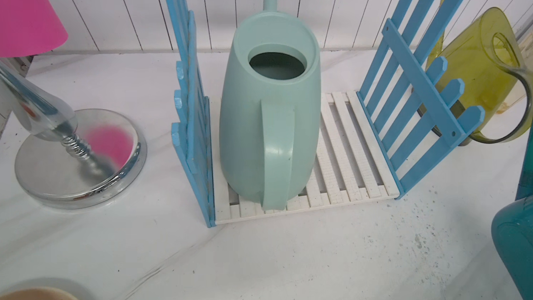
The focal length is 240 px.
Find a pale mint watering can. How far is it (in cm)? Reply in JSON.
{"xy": [271, 91], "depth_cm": 20.2}
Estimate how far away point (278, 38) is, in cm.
22.2
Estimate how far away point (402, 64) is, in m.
0.34
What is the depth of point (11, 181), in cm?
30.9
